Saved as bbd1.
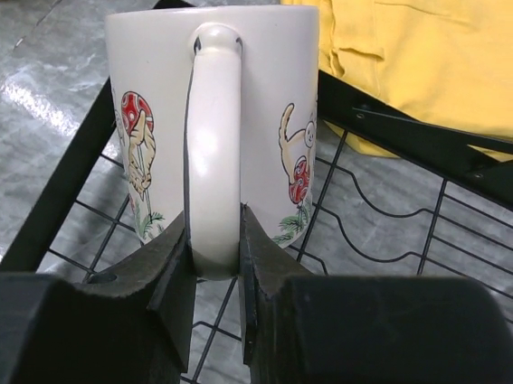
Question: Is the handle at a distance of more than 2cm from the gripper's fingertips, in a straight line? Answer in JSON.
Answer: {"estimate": true}

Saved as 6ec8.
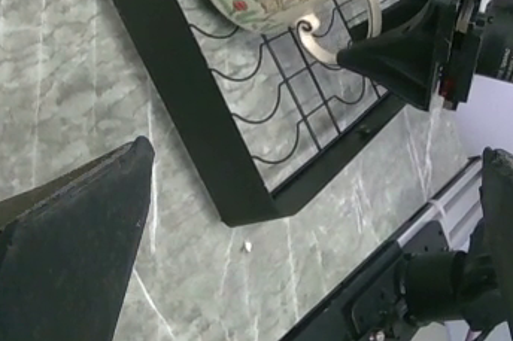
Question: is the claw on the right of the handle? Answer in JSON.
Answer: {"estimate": true}

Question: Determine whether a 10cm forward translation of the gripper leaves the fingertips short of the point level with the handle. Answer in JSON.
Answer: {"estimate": true}

